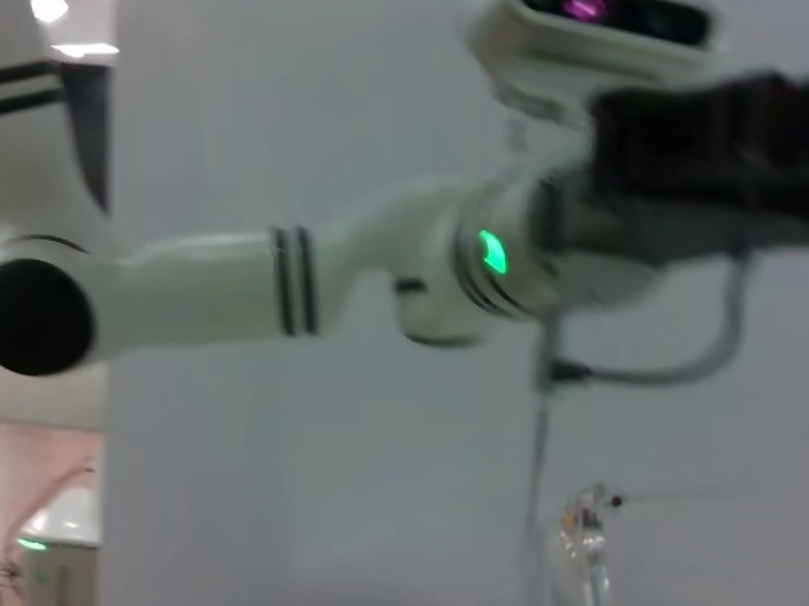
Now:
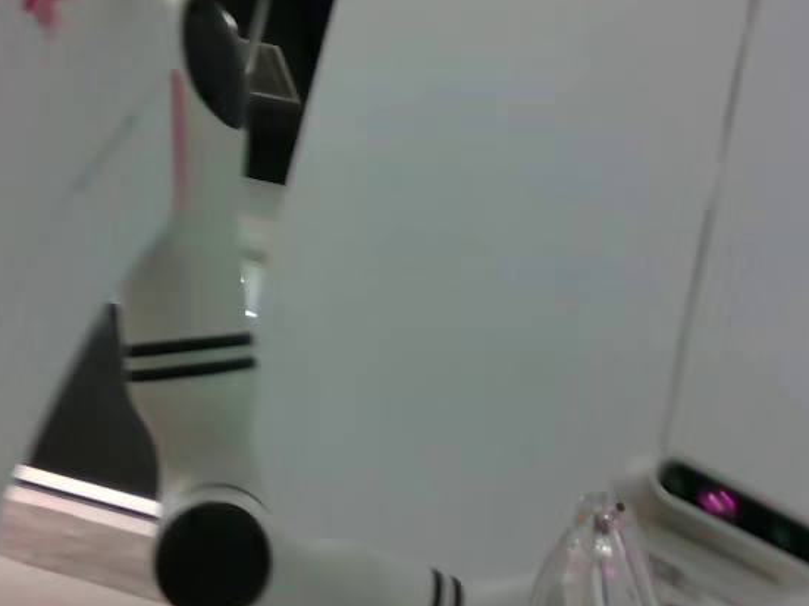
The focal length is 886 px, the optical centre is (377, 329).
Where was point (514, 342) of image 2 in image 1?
[417, 22]
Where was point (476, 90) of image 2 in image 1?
out of view
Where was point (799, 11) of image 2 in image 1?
out of view
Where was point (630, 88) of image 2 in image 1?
out of view
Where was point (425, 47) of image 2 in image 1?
out of view
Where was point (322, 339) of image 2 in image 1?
[204, 54]
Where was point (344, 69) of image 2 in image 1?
out of view
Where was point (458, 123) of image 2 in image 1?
out of view
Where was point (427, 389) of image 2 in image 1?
[331, 92]
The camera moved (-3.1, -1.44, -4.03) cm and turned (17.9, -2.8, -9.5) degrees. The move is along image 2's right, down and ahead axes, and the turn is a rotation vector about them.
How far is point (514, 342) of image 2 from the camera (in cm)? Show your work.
In image 1: (417, 22)
Lens distortion: small
With the camera's turn undone = (417, 22) rotated by (-17.9, 2.8, 9.5) degrees = (483, 322)
Shift in x = 483 - 514 = -31 px
Pixels from centre = 483 - 377 = 106 px
Depth = (focal length * move right - pixels from centre * move ahead) / shift = (886 * (-3.1) - 106 * (-4.03)) / (-31) = (-2746.6 - (-427.18)) / (-31) = -2319.42 / (-31) = 74.8 cm
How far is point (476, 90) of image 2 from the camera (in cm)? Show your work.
In image 1: out of view, so can't triangulate
Depth ~ 77.6 cm
